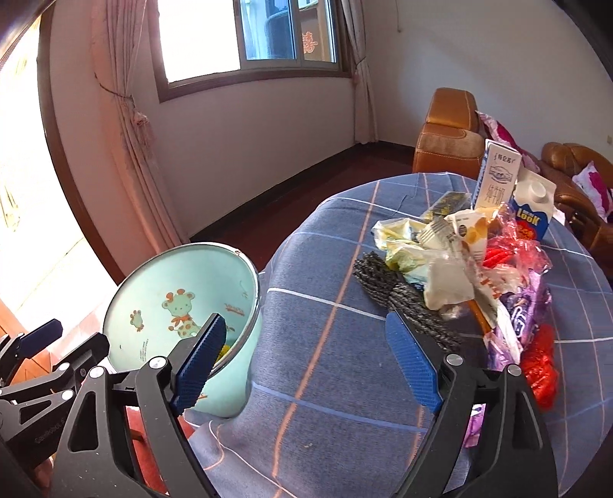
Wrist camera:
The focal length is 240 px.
Check whether the distance from the camera to point <478, 260> is below 40 centimeters.
[1] Yes [2] No
Answer: 1
Say the depth of point <246, 95>.
[1] 58.7 centimeters [2] 30.2 centimeters [3] 114.3 centimeters [4] 222.3 centimeters
Answer: 3
How much more distant from the viewpoint is point <230, 181> than point <429, 150>?
[1] 40.0 centimeters [2] 68.0 centimeters
Answer: 1
depth of point <465, 128>
[1] 87.2 centimeters [2] 28.2 centimeters [3] 49.6 centimeters
Answer: 1
